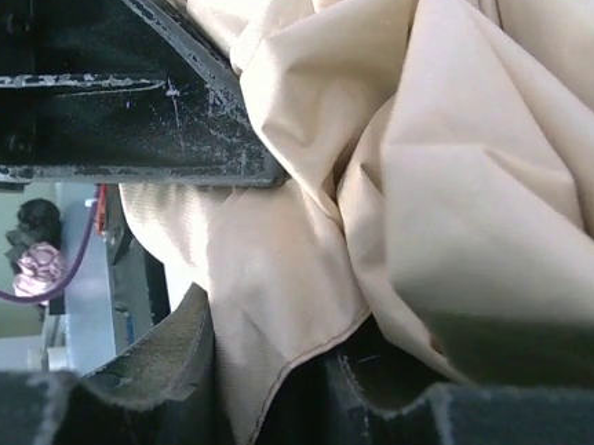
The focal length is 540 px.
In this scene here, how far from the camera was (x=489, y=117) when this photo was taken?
0.302ft

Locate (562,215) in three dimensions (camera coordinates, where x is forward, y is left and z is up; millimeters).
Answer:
(89, -43, 1)

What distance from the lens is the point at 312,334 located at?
9.4 cm

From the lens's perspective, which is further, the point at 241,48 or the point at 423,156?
the point at 241,48

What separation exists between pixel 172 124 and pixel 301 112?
3.7 centimetres

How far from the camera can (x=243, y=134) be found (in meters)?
0.12

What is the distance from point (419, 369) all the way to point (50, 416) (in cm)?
6.6

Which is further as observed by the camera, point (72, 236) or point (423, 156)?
point (72, 236)

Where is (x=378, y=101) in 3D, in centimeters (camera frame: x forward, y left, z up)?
(11.5, -1.7, 2.6)

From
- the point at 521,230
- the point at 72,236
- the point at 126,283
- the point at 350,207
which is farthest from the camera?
the point at 72,236

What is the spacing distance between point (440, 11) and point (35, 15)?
0.366 feet

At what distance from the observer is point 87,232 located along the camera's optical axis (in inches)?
21.27

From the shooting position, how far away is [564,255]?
7.8 centimetres

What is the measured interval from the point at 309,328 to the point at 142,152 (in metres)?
0.07

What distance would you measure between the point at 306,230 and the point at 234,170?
0.073 ft

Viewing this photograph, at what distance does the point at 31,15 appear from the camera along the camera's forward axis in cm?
14.8

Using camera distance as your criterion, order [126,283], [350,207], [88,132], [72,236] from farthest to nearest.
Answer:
[72,236] → [126,283] → [88,132] → [350,207]

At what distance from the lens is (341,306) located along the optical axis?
101 millimetres

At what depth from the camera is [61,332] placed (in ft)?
2.88

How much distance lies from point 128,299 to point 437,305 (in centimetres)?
36.3

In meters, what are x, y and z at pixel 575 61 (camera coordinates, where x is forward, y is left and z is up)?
(0.109, -0.055, 0.032)

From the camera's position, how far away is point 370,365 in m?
0.08
